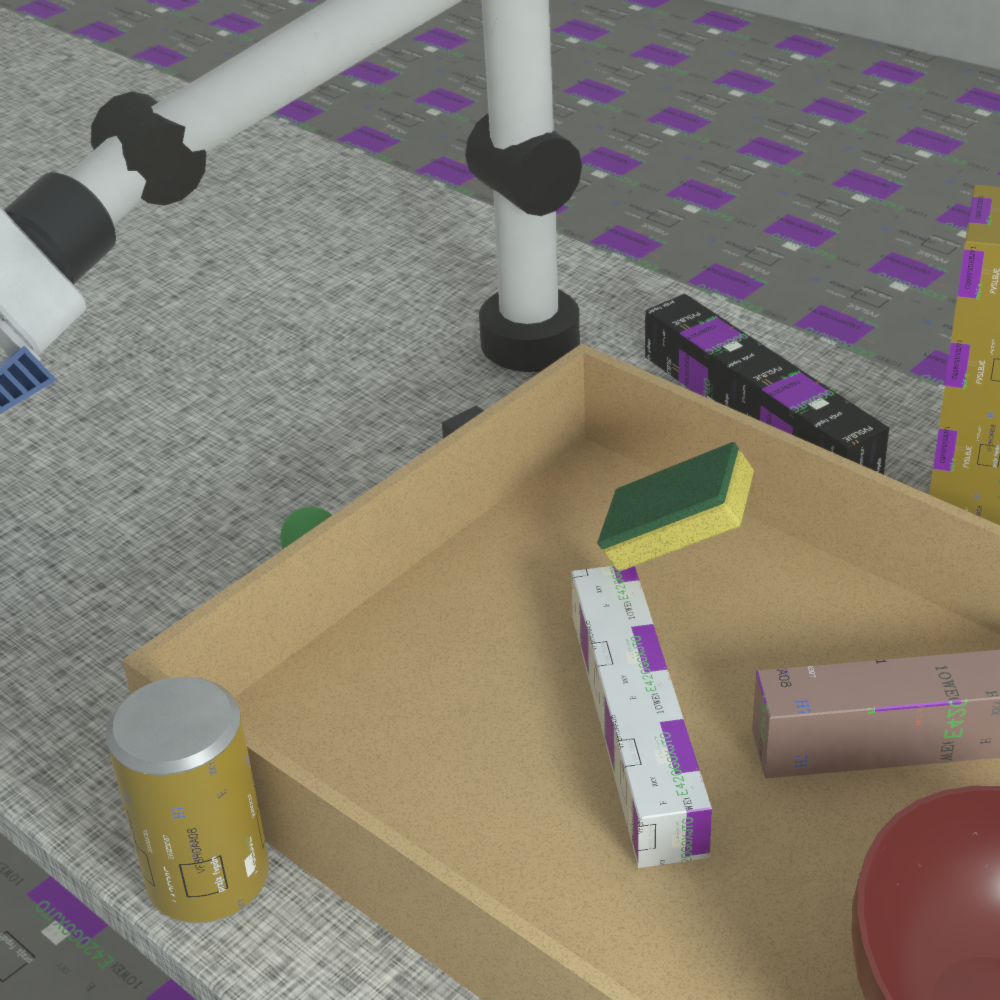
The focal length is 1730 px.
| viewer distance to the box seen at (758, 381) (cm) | 119.2 |
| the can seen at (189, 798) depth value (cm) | 84.1 |
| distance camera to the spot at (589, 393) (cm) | 118.9 |
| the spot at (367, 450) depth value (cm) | 122.2 |
